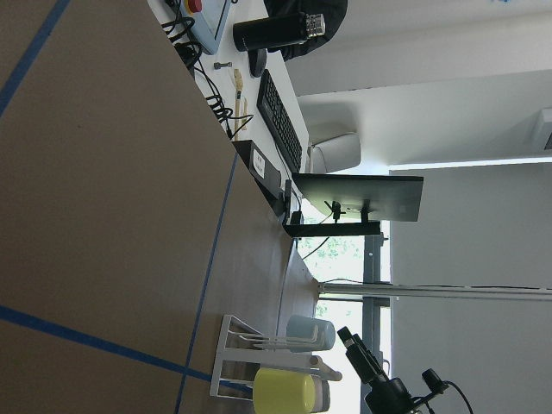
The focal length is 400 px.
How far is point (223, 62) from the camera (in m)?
0.96
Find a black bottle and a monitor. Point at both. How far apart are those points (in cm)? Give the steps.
Black bottle: pixel (290, 29), depth: about 97.6 cm
Monitor: pixel (392, 197), depth: about 106.3 cm
Gap in the image plane: about 49.0 cm
Depth gap = 106.3 - 97.6 = 8.7 cm
Total distance = sqrt(gap in the image plane^2 + depth gap^2) = sqrt(49.0^2 + 8.7^2) = 49.8 cm
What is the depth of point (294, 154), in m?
1.48
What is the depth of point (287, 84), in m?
1.47
